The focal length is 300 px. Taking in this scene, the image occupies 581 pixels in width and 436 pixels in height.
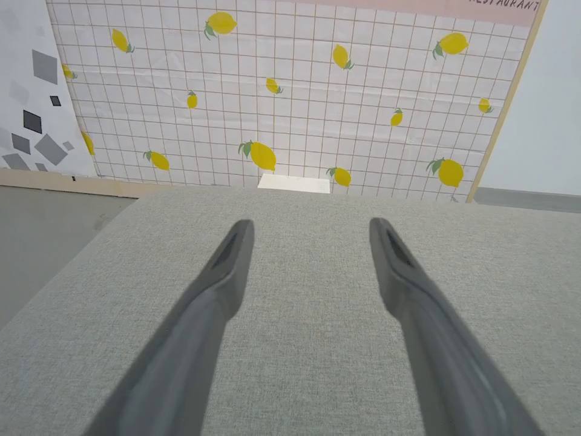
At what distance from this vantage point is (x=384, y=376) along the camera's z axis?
198mm

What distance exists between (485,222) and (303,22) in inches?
23.91

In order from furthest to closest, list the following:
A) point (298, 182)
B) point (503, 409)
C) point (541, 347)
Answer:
point (298, 182)
point (541, 347)
point (503, 409)

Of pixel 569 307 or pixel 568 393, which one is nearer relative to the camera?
pixel 568 393

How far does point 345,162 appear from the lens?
868 mm

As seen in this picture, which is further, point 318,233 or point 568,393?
point 318,233

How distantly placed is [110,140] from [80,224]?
268 millimetres

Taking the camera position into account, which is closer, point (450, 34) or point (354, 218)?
point (354, 218)

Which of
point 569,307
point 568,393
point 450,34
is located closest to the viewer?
point 568,393

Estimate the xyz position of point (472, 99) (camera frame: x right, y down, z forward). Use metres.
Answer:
(0.471, -0.308, 0.740)

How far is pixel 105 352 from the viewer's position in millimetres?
214

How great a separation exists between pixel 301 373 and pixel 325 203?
0.233 meters

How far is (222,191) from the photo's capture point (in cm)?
41.8

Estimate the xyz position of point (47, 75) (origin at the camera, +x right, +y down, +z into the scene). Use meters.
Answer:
(-0.670, -0.391, 0.795)

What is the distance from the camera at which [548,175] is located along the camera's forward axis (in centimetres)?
99.9

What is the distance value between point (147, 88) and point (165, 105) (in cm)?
6.2

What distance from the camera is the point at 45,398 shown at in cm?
18.8

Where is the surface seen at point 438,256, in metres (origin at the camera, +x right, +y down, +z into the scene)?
(0.151, 0.039, 0.302)

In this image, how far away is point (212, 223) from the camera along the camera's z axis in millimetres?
348

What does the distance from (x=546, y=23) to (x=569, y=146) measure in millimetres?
421

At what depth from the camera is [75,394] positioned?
19.0 centimetres

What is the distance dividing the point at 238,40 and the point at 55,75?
52.3 cm

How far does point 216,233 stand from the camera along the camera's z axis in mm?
330
